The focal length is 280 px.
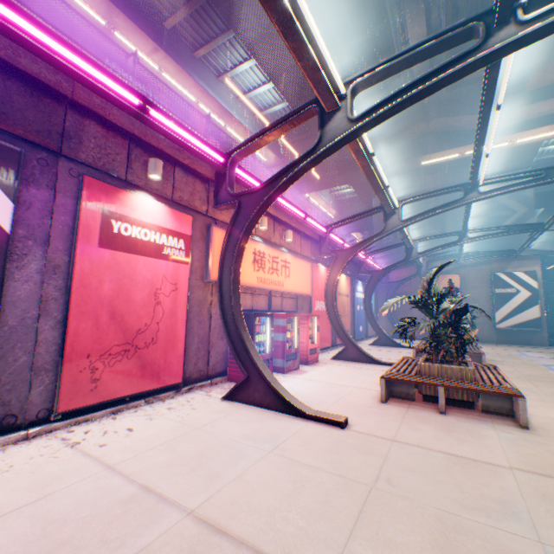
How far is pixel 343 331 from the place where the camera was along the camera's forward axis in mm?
12438

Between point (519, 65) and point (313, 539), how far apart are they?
878 inches

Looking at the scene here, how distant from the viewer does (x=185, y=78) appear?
46.6ft

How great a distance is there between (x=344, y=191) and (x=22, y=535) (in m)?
31.2

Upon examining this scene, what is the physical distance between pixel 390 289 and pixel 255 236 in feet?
62.0

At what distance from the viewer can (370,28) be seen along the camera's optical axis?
13.2 m

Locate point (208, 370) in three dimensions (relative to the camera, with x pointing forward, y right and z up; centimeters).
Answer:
(787, -196, -264)

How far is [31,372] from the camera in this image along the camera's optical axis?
4.56 meters

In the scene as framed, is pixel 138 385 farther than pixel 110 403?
Yes

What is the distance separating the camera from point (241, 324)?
6.61m

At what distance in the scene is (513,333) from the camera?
2145 cm

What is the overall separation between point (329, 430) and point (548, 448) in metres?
3.43

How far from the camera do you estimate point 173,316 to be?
6.79 m

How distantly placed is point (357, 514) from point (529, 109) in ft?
67.8

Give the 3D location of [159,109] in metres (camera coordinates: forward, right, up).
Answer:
(5.67, -2.40, 3.43)

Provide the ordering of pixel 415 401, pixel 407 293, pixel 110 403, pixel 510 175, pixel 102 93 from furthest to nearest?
1. pixel 407 293
2. pixel 510 175
3. pixel 415 401
4. pixel 110 403
5. pixel 102 93

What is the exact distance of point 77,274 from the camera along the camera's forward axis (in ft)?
16.6

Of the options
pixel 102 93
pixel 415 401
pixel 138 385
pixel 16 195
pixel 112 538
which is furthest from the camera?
pixel 415 401

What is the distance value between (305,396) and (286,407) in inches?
50.5

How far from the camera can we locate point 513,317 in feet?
68.6

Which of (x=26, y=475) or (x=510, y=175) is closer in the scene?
(x=26, y=475)

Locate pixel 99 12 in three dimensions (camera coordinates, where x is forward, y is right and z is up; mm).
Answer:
(11141, -7120, 10636)

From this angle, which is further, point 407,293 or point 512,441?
point 407,293
